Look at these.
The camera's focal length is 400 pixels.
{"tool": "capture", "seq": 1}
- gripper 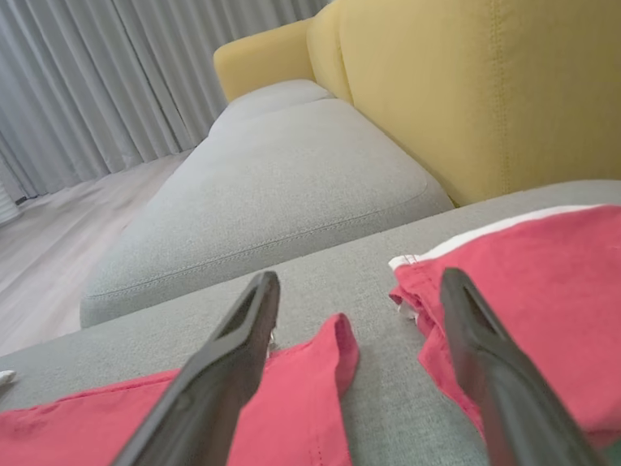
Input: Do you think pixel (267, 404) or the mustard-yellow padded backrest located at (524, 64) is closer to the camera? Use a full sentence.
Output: When pixel (267, 404) and the mustard-yellow padded backrest located at (524, 64) are compared by distance to the camera, the closer is pixel (267, 404).
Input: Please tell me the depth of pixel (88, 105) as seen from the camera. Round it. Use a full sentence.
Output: From where the picture was taken, pixel (88, 105) is about 3.38 metres away.
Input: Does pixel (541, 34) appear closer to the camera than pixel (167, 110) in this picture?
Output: yep
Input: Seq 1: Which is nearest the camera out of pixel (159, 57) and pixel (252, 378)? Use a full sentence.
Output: Between pixel (252, 378) and pixel (159, 57), the nearer to the camera turns out to be pixel (252, 378).
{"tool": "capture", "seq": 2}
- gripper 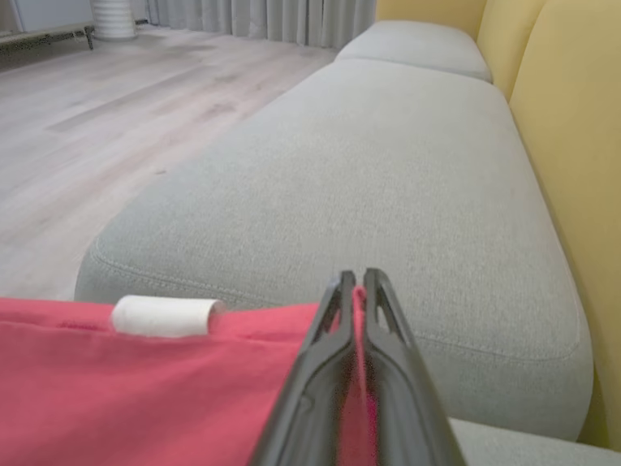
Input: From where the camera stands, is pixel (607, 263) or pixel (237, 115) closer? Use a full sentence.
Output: Comparing pixel (607, 263) with pixel (237, 115), the nearer to the camera is pixel (607, 263).
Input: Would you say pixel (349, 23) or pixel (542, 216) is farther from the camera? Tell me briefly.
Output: For pixel (349, 23) versus pixel (542, 216), the deeper object is pixel (349, 23).
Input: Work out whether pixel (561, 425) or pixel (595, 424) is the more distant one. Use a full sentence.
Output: Between pixel (561, 425) and pixel (595, 424), the greater distance from the camera belongs to pixel (595, 424).
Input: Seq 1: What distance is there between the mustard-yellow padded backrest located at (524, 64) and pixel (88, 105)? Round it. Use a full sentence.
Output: From the mustard-yellow padded backrest located at (524, 64) to pixel (88, 105) it is 3.64 metres.
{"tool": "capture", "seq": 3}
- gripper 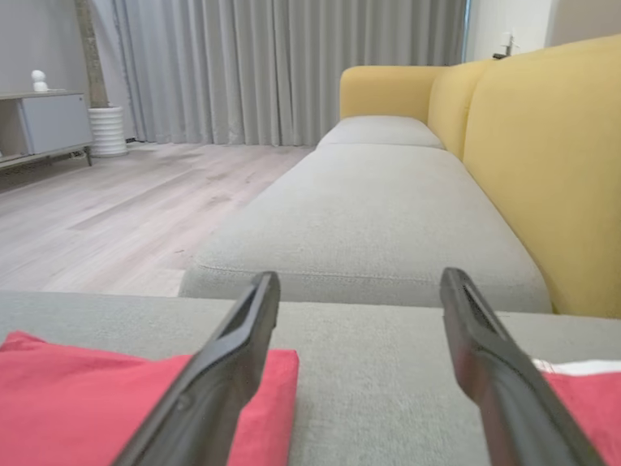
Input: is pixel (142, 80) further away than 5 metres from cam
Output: nope
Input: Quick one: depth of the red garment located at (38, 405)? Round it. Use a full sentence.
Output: In this image, the depth of the red garment located at (38, 405) is roughly 0.23 metres.
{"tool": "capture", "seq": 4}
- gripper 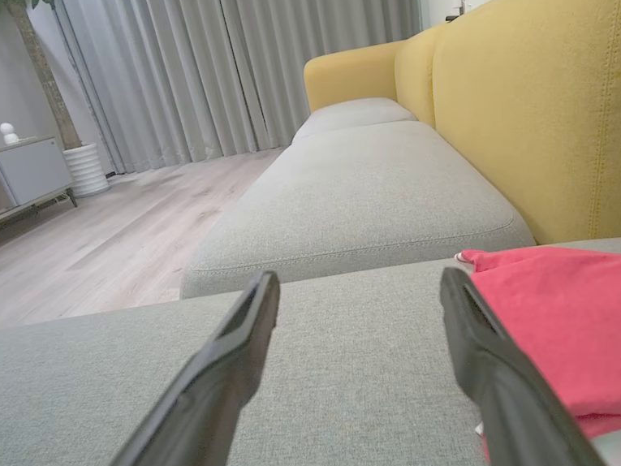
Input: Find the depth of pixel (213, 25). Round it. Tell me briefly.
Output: The distance between the lens and pixel (213, 25) is 3.39 metres.
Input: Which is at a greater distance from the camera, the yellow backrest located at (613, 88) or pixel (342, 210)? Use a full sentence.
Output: From the camera's viewpoint, the farther of the yellow backrest located at (613, 88) and pixel (342, 210) is pixel (342, 210).
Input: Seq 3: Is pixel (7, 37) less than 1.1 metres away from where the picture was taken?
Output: nope
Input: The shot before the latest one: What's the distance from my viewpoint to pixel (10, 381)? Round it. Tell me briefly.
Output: Pixel (10, 381) has a depth from the camera of 0.24 metres.
